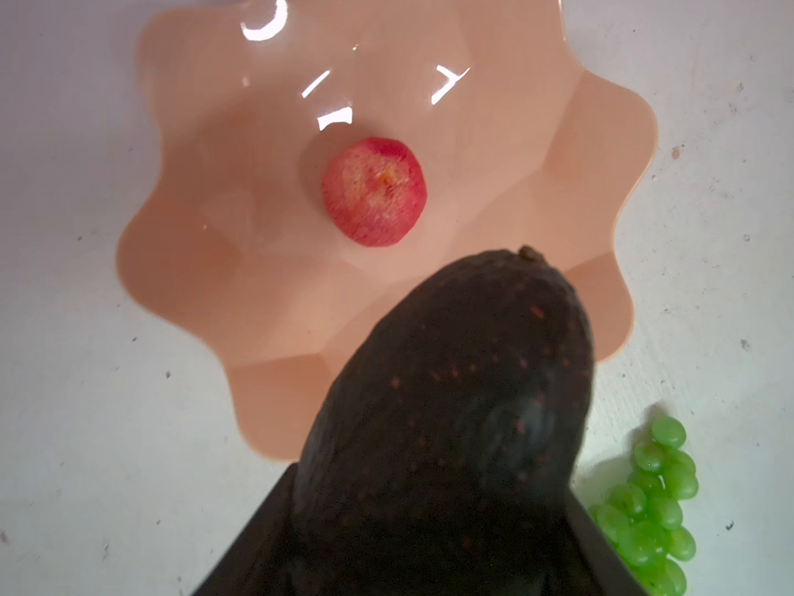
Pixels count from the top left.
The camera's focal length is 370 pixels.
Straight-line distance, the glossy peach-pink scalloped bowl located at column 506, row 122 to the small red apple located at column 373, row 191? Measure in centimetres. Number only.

9.6

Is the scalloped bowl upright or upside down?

The bowl is upright, with its open side facing up.

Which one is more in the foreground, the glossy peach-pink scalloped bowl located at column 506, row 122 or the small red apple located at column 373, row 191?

small red apple

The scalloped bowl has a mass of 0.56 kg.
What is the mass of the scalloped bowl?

The scalloped bowl has a mass of 0.56 kg.

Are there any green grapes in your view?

Yes, there are.

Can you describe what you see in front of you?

A glossy peach-coloured bowl with a scalloped rim sits on a speckled white surface, with a small round red fruit inside it. A bunch of green grapes lies on the surface outside the bowl. A large, dark, avocado-like object is close to the camera and blocks part of the view.

